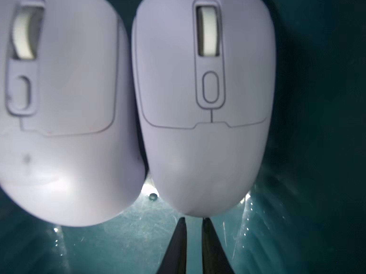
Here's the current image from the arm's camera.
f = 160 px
What's the distance between the boxed lavender mouse @ (51,134) and pixel (38,242)? Roughly is fine.
Answer: 0.09m
Check which of pixel (38,82) and pixel (38,242) is farther from the camera.
Answer: pixel (38,242)
depth from camera for the boxed lavender mouse @ (51,134)
Roughly is fine.
Answer: 0.06m
What's the spatial distance between pixel (185,268) and pixel (38,82)? Roughly is fine.
Answer: 0.10m
Can you tell how far pixel (124,254) is from the camera? Roughly is fine.
Answer: 0.12m
